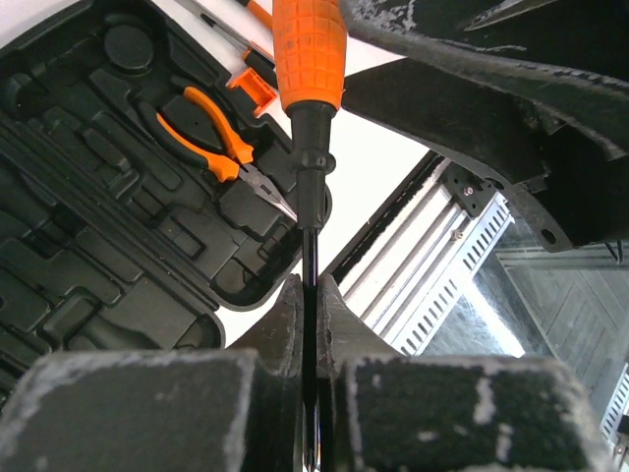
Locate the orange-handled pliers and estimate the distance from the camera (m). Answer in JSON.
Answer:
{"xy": [228, 134], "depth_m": 0.322}

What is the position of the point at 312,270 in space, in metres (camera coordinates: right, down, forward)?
(-0.002, 0.011, 0.129)

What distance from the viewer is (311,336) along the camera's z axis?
117mm

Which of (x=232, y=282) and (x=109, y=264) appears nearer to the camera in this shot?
(x=109, y=264)

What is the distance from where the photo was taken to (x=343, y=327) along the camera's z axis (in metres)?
0.09

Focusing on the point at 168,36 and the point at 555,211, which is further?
the point at 168,36

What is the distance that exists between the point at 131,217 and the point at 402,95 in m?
0.22

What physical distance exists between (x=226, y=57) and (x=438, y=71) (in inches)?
10.01

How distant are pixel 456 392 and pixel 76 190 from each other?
0.990 ft

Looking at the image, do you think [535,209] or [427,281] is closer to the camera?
[535,209]

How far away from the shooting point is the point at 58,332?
26.9cm

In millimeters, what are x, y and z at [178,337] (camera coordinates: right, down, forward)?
(-111, 81, 305)

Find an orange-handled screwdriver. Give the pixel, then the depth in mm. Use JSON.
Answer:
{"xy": [310, 49], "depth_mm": 126}

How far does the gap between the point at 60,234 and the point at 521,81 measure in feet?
0.98

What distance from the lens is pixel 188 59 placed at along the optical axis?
1.021ft

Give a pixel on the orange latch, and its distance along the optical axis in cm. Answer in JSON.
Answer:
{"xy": [257, 90], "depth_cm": 35.7}

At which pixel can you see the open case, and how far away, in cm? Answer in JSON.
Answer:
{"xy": [88, 216], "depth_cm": 27.1}

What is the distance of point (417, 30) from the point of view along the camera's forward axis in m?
0.11

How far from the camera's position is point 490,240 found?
0.48 metres

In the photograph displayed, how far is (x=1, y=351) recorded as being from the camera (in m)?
0.25

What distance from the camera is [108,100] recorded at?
0.29 metres
